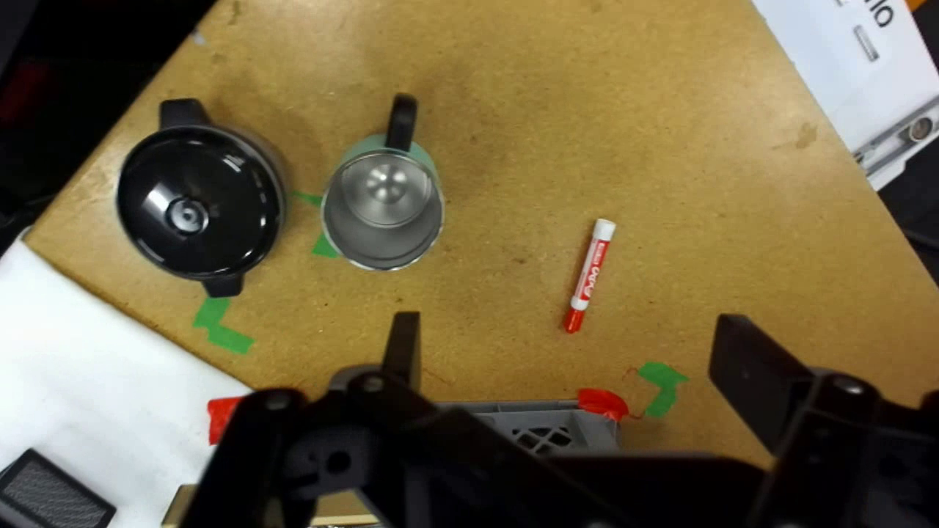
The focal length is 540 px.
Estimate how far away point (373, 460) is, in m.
0.12
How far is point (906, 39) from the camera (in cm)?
79.1
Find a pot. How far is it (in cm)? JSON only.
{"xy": [199, 202], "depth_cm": 39.9}
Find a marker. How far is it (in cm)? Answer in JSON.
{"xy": [589, 276], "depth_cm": 52.3}
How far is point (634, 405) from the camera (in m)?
0.61
